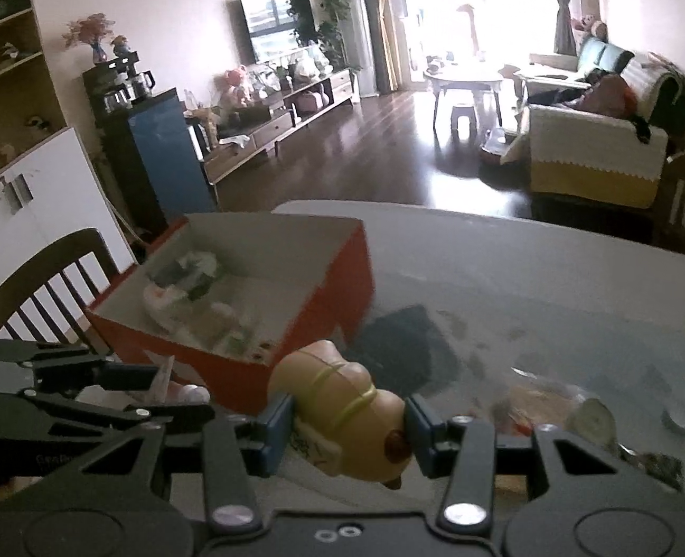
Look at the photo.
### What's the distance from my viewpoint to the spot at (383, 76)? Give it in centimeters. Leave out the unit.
437.3

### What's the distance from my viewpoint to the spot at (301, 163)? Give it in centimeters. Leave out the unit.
301.1

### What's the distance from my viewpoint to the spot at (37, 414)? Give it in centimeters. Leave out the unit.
13.5

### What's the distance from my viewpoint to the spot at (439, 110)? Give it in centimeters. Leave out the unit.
351.5

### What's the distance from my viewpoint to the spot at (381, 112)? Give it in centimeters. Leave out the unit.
385.7

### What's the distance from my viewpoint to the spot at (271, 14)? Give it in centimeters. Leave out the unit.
307.7

